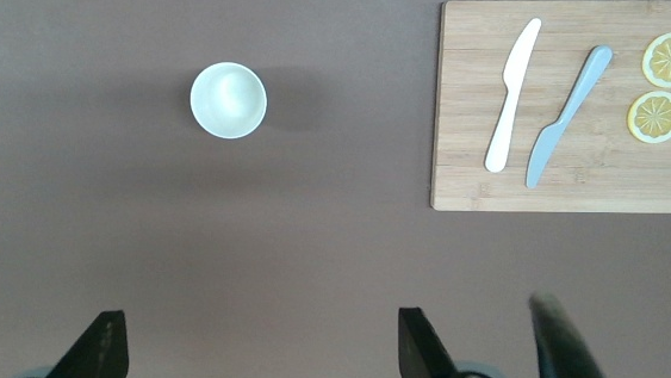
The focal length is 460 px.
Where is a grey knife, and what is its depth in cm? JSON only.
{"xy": [566, 116], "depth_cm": 51.5}
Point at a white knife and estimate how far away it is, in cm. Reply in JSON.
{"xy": [511, 94], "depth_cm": 51.1}
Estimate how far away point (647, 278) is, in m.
0.560
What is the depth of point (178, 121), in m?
0.548
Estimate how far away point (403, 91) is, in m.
0.531
